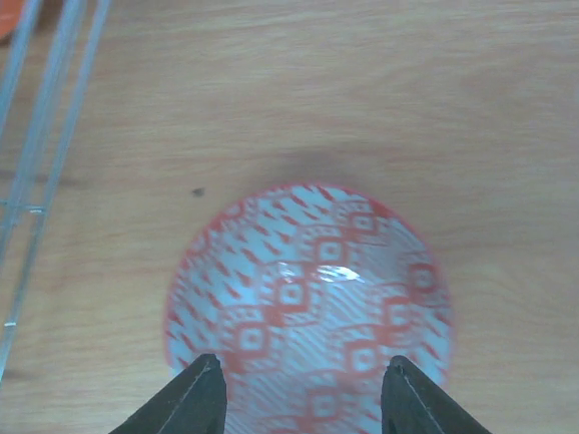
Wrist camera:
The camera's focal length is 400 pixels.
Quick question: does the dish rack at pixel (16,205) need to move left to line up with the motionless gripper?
no
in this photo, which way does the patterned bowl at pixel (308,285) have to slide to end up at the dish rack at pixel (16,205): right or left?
left
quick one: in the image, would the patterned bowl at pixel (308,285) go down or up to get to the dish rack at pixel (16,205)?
up
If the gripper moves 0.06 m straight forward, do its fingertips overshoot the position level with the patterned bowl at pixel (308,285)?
no
